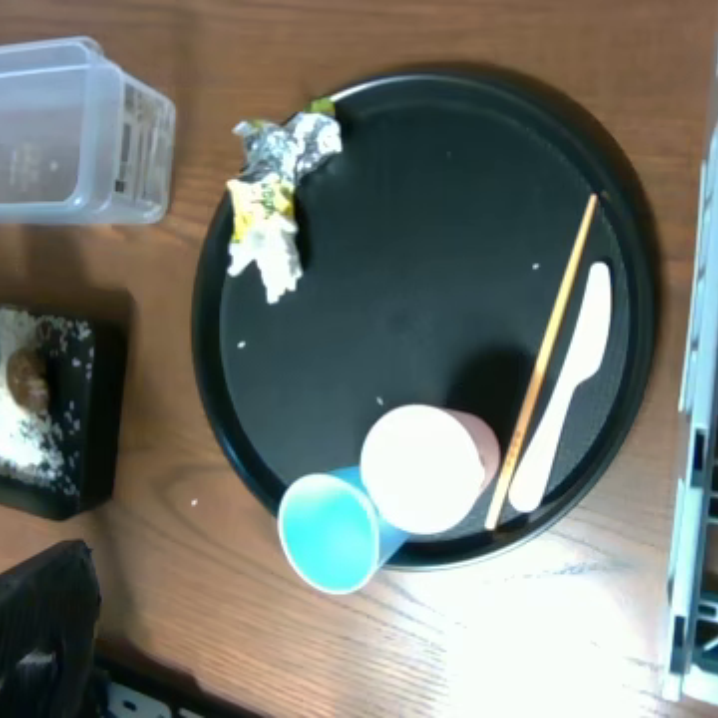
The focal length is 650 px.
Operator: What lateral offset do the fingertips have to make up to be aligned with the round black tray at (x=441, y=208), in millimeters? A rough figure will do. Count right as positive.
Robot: 9
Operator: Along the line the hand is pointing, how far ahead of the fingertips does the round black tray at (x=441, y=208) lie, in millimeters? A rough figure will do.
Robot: 406
